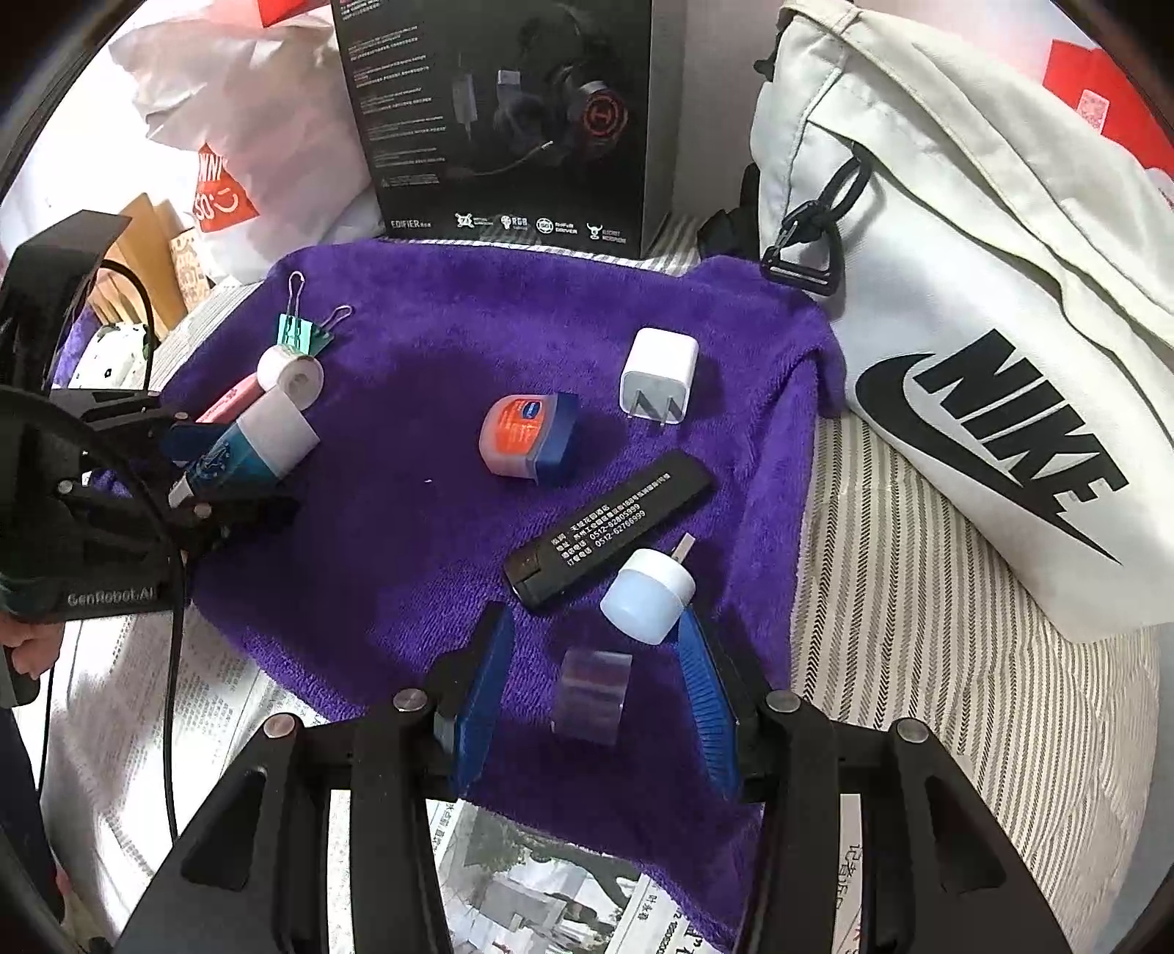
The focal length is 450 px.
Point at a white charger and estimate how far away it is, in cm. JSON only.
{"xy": [658, 374], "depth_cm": 16.5}
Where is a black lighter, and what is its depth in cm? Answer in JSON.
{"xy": [613, 529], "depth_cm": 14.8}
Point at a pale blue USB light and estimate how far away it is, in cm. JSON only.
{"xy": [650, 595], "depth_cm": 12.7}
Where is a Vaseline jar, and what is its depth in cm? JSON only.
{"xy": [529, 436], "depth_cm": 15.7}
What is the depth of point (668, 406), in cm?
17.5
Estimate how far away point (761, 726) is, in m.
0.072
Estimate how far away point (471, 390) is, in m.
0.196
